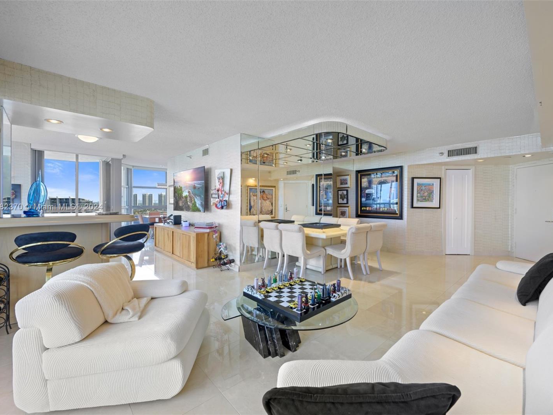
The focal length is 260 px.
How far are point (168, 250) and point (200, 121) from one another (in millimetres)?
3581

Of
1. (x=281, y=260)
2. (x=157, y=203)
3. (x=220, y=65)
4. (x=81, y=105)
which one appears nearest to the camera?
(x=220, y=65)

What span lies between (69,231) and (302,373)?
3.34 metres

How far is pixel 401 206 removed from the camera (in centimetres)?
645

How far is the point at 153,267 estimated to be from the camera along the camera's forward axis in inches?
208

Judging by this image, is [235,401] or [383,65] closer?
[235,401]

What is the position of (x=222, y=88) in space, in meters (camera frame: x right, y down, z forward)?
(-0.59, -1.31, 2.87)

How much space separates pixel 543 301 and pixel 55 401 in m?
3.29

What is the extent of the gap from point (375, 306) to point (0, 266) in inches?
157

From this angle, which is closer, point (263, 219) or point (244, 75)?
point (244, 75)

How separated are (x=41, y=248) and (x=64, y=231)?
31 centimetres

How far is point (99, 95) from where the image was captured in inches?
115

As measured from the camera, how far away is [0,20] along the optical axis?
1.88 metres

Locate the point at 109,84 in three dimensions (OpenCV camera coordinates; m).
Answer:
(-1.78, -1.32, 2.85)

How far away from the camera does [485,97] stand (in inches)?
115

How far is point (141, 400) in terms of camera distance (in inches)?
64.1

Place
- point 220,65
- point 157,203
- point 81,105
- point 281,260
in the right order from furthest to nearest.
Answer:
point 157,203, point 281,260, point 81,105, point 220,65

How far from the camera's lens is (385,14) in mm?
1680

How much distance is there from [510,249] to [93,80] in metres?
8.19

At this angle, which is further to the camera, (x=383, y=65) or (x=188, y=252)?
(x=188, y=252)

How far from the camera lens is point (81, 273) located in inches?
75.2

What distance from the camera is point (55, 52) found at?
2.26 metres

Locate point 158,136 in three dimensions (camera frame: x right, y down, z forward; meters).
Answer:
(-2.27, -1.38, 5.13)
